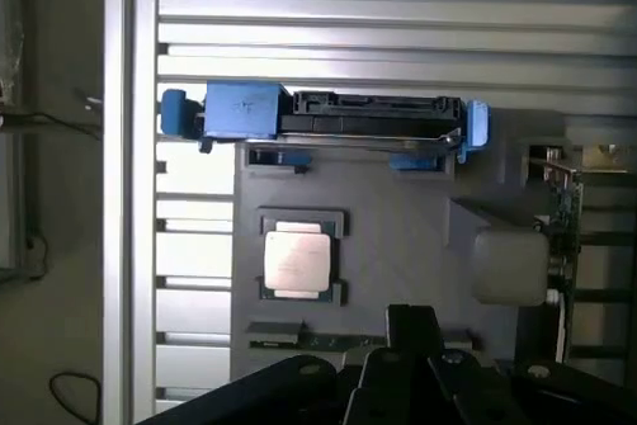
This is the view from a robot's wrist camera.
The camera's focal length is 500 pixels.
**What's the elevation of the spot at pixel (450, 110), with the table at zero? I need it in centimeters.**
15.6 centimeters

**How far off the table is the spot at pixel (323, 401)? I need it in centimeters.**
24.1 centimeters

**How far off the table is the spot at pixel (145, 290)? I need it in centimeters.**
0.0 centimeters

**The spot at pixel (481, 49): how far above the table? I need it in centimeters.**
0.0 centimeters

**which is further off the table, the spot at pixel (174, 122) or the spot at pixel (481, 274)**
the spot at pixel (174, 122)

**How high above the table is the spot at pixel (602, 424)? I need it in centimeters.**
24.8 centimeters

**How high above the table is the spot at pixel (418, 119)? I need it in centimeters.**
15.6 centimeters

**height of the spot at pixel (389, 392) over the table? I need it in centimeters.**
24.8 centimeters

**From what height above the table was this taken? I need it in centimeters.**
33.8 centimeters

